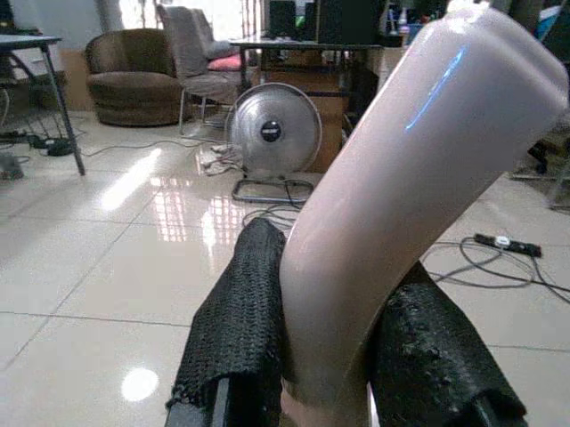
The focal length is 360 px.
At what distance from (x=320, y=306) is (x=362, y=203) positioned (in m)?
0.021

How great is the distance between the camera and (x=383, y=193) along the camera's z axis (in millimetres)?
60

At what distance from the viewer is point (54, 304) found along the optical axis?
1018 millimetres

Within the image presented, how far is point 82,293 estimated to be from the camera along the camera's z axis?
1.059 meters

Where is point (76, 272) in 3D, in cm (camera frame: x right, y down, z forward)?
(-66.3, 19.4, 113.8)

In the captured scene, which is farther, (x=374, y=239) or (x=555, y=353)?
(x=555, y=353)

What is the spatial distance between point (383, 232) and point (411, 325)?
15mm

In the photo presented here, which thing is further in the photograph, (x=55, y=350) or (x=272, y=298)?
(x=55, y=350)

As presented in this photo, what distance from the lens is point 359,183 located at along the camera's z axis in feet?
0.204

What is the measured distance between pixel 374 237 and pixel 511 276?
1.351 m

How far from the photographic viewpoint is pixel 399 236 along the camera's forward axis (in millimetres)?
61

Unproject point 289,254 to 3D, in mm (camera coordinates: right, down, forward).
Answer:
(1, 9, 72)

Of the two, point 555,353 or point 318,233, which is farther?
point 555,353

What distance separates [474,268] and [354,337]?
4.320 feet

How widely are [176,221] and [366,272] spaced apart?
142.8 cm

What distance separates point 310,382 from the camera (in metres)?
0.074

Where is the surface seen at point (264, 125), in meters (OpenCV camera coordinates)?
(-0.087, -0.354, 1.497)

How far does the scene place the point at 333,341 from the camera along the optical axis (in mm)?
68

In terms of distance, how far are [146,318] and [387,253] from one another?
104.5 centimetres

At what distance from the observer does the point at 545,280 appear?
1.167 m

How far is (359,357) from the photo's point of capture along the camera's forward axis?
0.227ft
